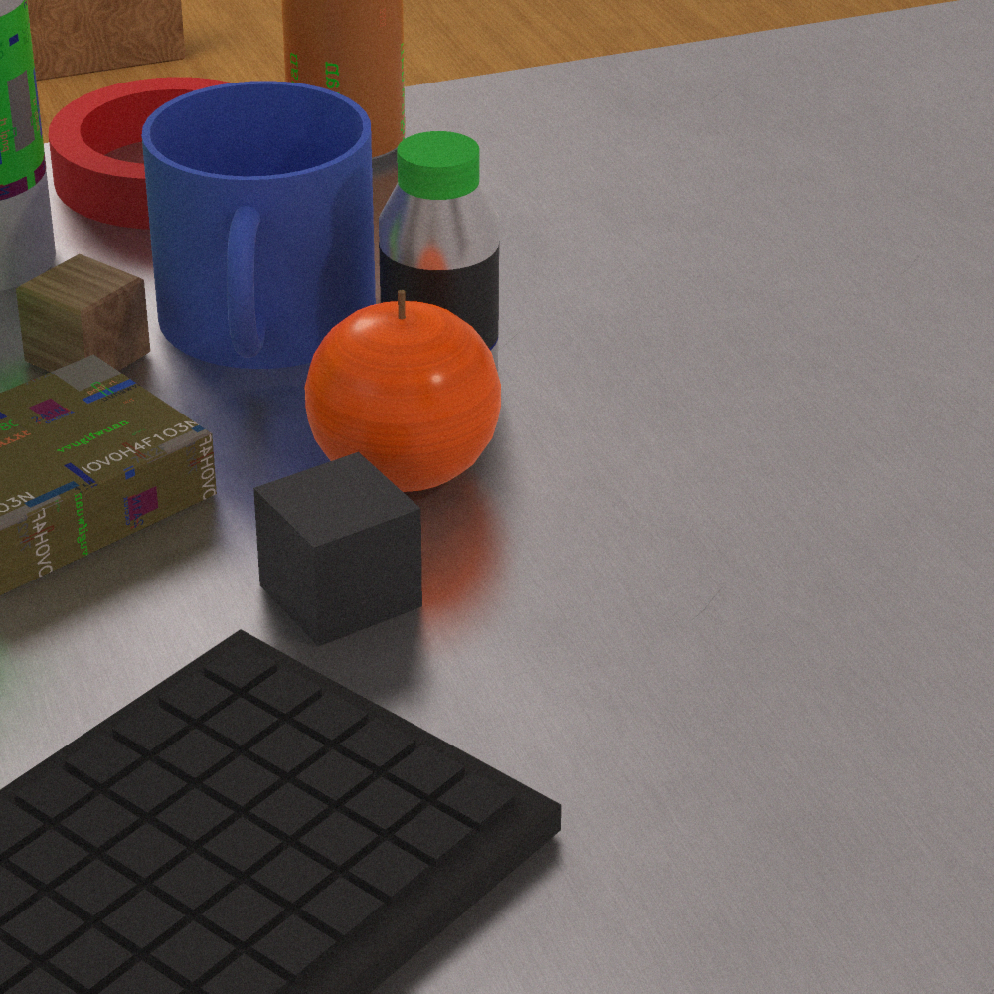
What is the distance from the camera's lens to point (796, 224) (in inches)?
39.16

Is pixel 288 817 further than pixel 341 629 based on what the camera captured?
No

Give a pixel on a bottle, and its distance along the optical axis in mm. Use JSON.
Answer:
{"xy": [442, 233], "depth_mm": 838}

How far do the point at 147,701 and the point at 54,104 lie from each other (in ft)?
8.965

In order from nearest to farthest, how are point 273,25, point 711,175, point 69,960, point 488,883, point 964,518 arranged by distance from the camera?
point 69,960 < point 488,883 < point 964,518 < point 711,175 < point 273,25

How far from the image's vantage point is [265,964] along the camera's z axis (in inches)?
24.21

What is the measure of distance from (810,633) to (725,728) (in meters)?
0.058

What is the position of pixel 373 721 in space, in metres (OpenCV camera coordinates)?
(-0.037, 0.067, 0.693)

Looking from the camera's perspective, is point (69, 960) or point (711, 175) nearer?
point (69, 960)

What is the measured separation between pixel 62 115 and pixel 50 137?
2.2 centimetres

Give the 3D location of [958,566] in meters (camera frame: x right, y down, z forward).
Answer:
(0.158, 0.024, 0.789)

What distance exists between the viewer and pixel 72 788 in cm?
66.8

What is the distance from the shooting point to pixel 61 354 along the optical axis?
878 millimetres

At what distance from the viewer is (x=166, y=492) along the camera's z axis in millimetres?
803

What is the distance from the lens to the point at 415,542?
29.61 inches

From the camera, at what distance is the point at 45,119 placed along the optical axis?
327.2 centimetres

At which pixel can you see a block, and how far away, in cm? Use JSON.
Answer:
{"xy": [339, 548], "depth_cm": 73.4}

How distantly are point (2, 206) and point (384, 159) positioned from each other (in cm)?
19.3

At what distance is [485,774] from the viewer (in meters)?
0.678
